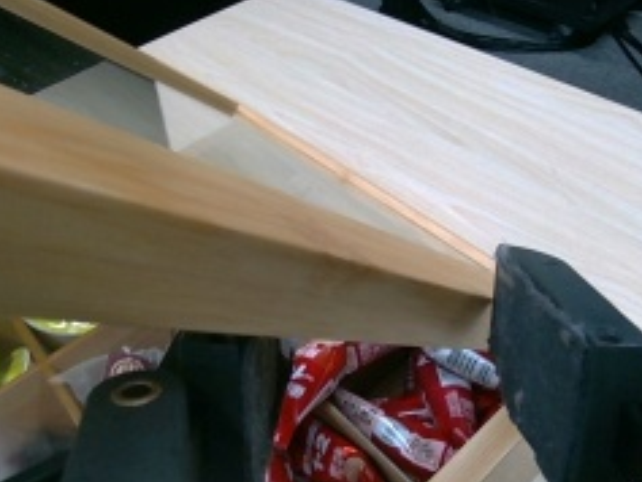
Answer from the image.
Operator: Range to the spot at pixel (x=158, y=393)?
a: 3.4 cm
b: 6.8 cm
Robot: b
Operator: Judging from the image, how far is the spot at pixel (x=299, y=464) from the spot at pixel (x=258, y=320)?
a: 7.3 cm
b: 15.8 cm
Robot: b
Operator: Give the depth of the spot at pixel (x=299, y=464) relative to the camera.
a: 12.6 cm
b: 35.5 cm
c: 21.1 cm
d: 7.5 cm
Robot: c
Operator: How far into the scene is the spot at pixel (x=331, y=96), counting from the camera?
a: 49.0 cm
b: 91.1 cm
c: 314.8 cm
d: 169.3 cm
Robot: a
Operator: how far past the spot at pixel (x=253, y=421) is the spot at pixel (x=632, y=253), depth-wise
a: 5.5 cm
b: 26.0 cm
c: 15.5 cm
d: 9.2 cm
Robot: b
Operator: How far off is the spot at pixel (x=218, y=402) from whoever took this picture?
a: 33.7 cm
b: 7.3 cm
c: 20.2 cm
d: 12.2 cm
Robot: b
